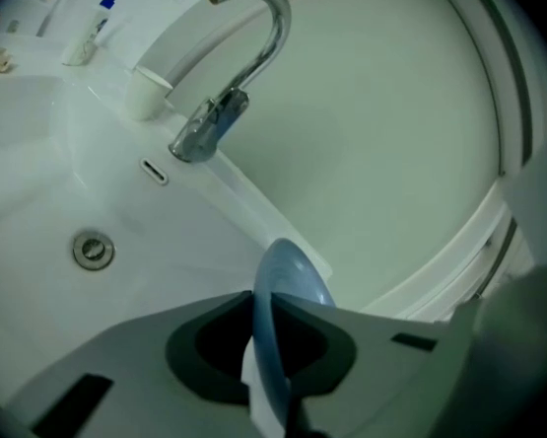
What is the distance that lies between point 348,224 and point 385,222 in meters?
0.193

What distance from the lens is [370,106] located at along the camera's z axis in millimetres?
365

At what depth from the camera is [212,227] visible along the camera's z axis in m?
0.234

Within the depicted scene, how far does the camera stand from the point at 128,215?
6.59 inches

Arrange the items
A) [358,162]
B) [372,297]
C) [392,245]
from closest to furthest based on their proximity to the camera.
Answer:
[358,162]
[392,245]
[372,297]

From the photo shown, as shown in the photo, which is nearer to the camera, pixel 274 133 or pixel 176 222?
pixel 176 222

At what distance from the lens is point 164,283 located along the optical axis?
7.51 inches

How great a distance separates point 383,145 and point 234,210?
534 mm

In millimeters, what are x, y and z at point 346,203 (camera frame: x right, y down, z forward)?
(264, -55, 514)

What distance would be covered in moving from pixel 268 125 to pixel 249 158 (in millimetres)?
109

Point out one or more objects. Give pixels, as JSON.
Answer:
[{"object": "drain", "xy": [93, 250]}, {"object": "plate", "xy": [286, 269]}, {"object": "white cup", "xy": [147, 95]}]

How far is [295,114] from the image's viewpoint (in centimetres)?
37.3

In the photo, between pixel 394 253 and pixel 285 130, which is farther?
pixel 394 253

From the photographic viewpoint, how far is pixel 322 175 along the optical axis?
46.0 centimetres

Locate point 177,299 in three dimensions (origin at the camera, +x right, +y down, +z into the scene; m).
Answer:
(-0.153, 0.132, 0.195)

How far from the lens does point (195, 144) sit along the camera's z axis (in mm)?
158

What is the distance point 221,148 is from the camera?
398mm

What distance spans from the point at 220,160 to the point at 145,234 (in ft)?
0.638
